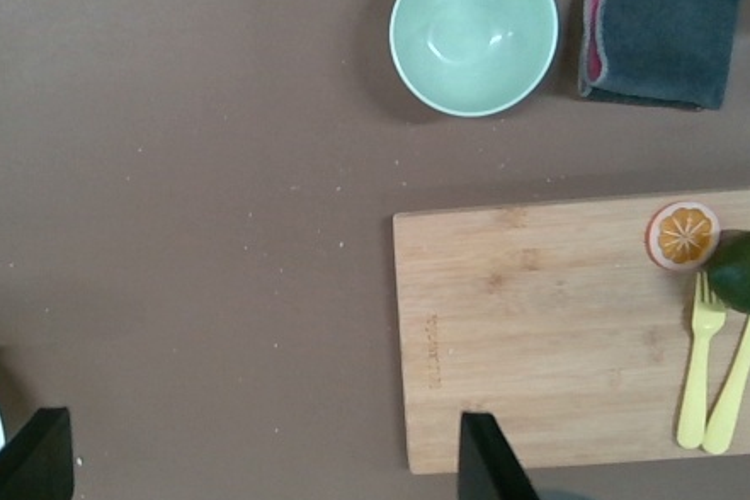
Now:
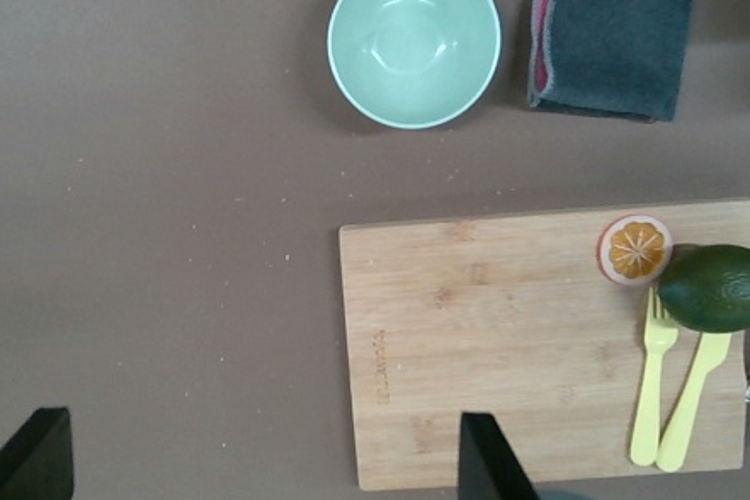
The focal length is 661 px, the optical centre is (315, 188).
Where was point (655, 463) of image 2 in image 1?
[701, 446]
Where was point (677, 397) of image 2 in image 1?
[724, 380]
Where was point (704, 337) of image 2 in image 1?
out of view
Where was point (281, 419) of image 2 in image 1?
[333, 404]
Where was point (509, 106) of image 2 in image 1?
[560, 95]
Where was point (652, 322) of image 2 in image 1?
[699, 306]
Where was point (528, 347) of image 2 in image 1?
[577, 332]
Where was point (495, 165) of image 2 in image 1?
[546, 153]
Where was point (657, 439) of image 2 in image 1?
[703, 422]
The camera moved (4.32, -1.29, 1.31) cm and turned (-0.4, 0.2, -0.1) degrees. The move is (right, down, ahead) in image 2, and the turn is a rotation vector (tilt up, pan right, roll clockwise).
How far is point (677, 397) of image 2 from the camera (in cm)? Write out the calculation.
Same point in image 1: (724, 380)
Lens distortion: small
With the camera's turn undone = (724, 380) rotated by (0.4, -0.2, 0.1) degrees = (720, 375)
Parallax in x = 720 - 677 = 43 px
Pixels from centre = 720 - 315 = 405 px
Depth = (focal length × move right - pixels from centre × move ahead) / parallax = (661 × 4.32 - 405 × 1.31) / 43 = (2855.52 - 530.55) / 43 = 2324.97 / 43 = 54.1 cm
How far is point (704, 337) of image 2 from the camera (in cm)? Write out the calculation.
Same point in image 1: out of view, so can't triangulate
Depth ≈ 52.7 cm
